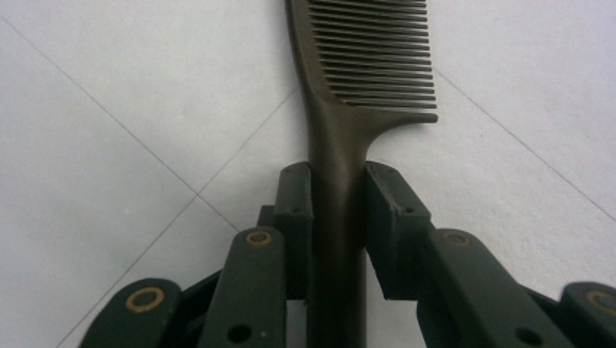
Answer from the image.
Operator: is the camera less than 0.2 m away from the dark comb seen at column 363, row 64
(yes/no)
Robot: Yes
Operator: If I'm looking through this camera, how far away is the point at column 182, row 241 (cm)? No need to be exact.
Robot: Approx. 11 cm
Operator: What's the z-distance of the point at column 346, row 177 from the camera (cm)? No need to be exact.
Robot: Approx. 9 cm
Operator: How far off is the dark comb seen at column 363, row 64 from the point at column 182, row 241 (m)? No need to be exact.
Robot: Approx. 0.08 m
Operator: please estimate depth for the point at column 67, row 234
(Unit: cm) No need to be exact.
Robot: Approx. 11 cm
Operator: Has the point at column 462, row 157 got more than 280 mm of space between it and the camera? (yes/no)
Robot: No
